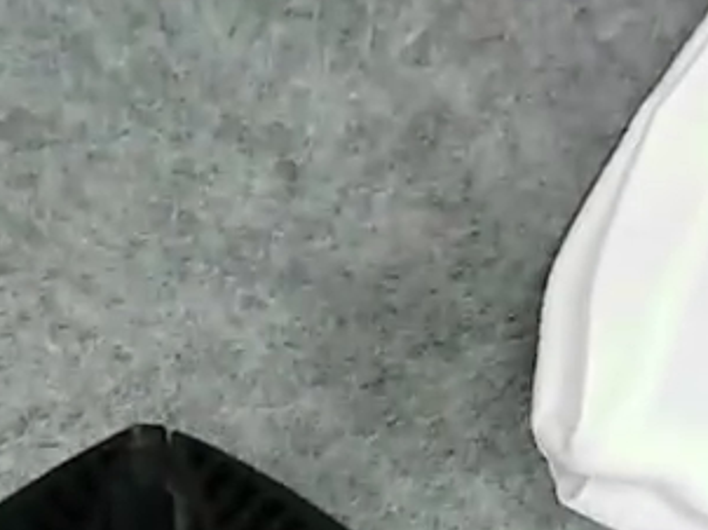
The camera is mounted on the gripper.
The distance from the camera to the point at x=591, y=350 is 0.142 meters.
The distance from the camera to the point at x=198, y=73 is 0.145 meters.
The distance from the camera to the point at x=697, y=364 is 0.151 meters.
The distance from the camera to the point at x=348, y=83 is 0.148 meters.
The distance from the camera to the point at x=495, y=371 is 0.165 meters.
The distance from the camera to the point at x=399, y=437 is 0.168 meters.
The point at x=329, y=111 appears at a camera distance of 0.149 meters.
